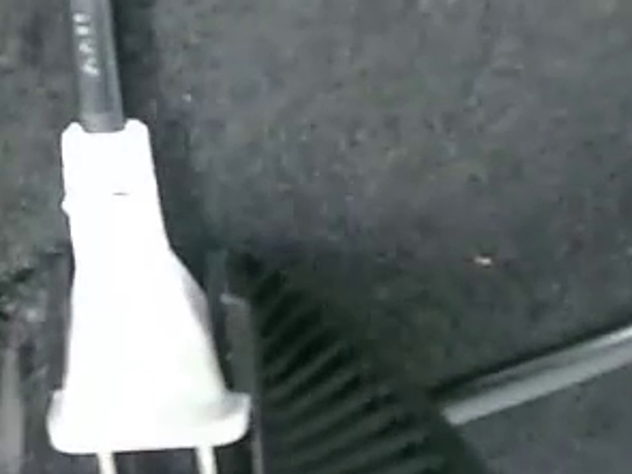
### How do the spot at pixel 305,421 and the spot at pixel 487,297 compare, which is closer to the camera? Reply in plain English.
The spot at pixel 305,421 is closest.

### Estimate the distance that separates the spot at pixel 373,228 and the plug near 138,372. (Unit: cm) Round it. Reply in plain English.
3 cm

### I need to know: is the plug near 138,372 over 6 cm from the camera?
yes

### Length of the straight line joining the spot at pixel 485,329 and the spot at pixel 245,228 in cm? Round it. Reply in plain English.
The distance is about 3 cm.

